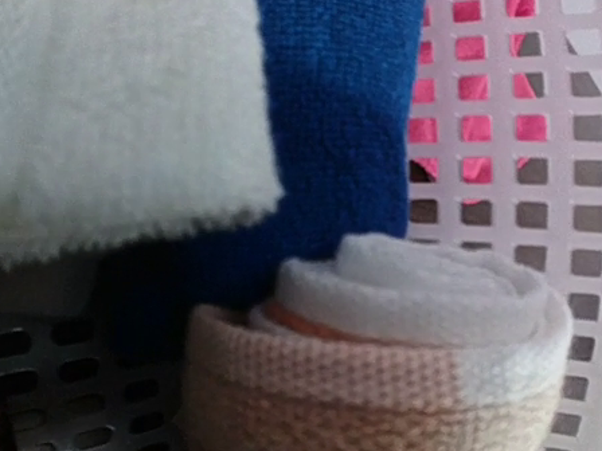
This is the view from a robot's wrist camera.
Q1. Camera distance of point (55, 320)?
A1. About 9.2 centimeters.

